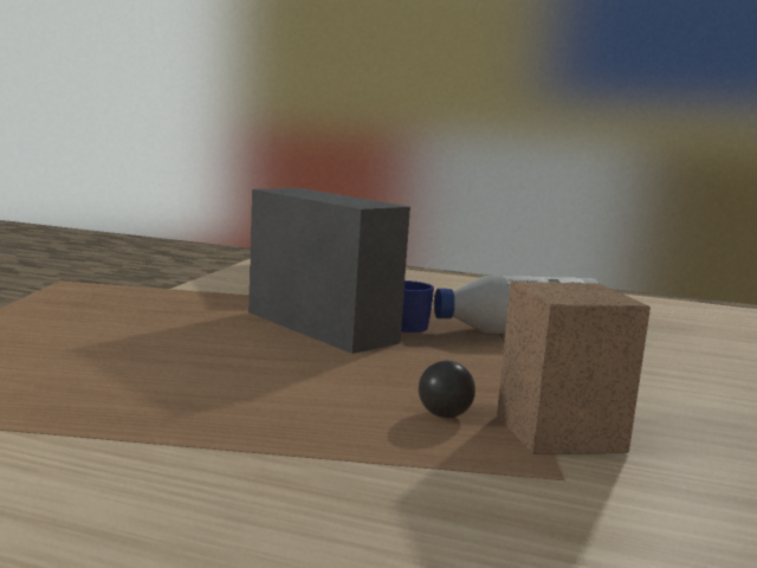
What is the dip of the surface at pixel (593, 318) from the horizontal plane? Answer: 90°
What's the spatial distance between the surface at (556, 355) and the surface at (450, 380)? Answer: 0.078 metres
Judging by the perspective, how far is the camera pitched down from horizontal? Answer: 12°
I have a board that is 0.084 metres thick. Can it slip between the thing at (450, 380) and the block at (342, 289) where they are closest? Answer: yes
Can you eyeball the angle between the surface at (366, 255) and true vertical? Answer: 0°
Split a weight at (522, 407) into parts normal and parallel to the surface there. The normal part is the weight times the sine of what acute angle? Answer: 0°
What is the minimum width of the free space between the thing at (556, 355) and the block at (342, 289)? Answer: 0.162 metres
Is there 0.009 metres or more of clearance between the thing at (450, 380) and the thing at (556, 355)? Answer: yes
